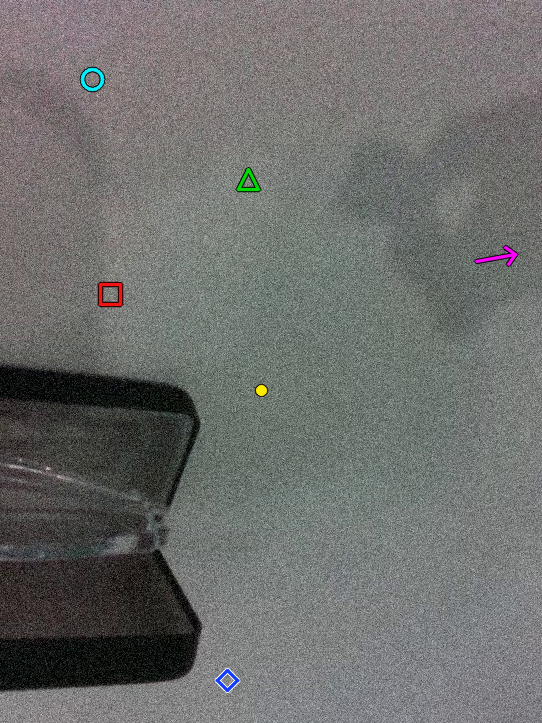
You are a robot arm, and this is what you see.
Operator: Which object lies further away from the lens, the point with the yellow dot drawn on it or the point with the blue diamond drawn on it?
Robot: The point with the blue diamond drawn on it.
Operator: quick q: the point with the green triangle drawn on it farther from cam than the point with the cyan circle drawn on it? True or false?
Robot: True.
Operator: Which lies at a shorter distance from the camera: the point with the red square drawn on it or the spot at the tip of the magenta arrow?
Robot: The point with the red square drawn on it.
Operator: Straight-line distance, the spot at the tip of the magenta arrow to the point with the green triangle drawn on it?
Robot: Around 99 mm.
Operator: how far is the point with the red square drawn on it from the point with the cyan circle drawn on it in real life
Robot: Around 60 mm.
